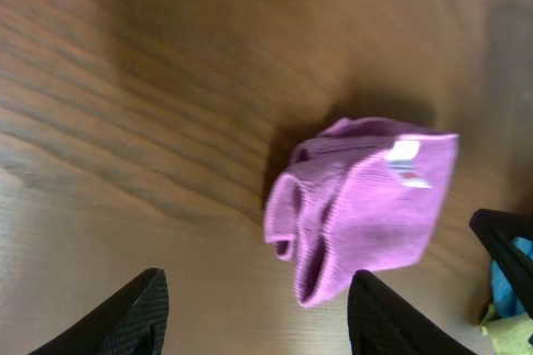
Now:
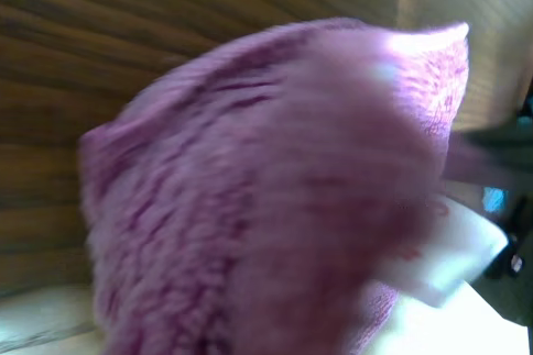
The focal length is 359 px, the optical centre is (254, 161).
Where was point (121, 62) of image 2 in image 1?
[316, 123]
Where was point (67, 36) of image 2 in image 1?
[308, 114]
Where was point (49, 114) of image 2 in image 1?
[297, 132]
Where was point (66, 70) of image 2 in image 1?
[304, 122]
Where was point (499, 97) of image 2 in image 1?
[503, 199]
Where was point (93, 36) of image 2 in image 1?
[313, 115]
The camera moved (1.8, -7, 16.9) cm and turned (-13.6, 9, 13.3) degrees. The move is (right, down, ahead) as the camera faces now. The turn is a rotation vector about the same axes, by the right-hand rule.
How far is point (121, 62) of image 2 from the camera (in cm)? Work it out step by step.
In image 1: (316, 123)
Lens distortion: small
Without the rotation = (316, 123) rotated by (13.6, -9, -13.3) degrees = (240, 27)
Shift in x = 240 − 121 = 119 px
Pixels from centre = 240 − 254 = -14 px
Depth = (focal length × move right − pixels from centre × move ahead) / shift = (359 × 1.8 − (-14) × 16.9) / 119 = (646.2 − (-236.6)) / 119 = 882.8 / 119 = 7.4 cm
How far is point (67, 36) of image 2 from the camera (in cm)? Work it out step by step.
In image 1: (308, 114)
Lens distortion: small
Without the rotation = (308, 114) rotated by (13.6, -9, -13.3) degrees = (230, 19)
Shift in x = 230 − 67 = 163 px
Pixels from centre = 230 − 254 = -24 px
Depth = (focal length × move right − pixels from centre × move ahead) / shift = (359 × 1.8 − (-24) × 16.9) / 163 = (646.2 − (-405.6)) / 163 = 1051.8 / 163 = 6.5 cm
